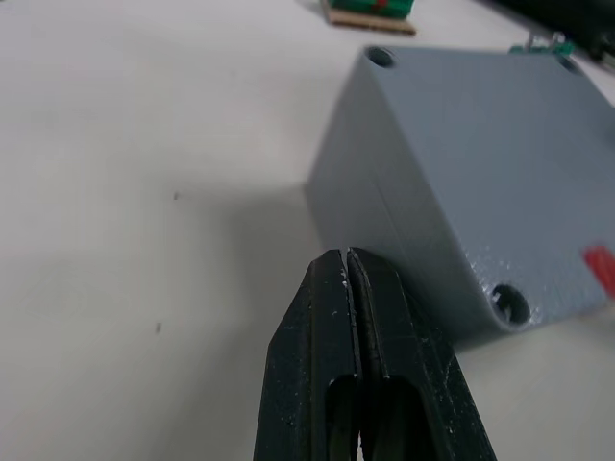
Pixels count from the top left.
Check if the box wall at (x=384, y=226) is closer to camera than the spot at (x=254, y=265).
yes
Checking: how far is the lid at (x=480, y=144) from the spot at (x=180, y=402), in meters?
The distance is about 0.093 m.
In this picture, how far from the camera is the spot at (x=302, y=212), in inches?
5.1 in, roughly.
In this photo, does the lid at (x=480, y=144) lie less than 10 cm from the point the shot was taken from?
yes
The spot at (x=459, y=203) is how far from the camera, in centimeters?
The depth is 7.4 cm.
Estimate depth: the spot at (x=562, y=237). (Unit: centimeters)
Approximately 7.9 cm.
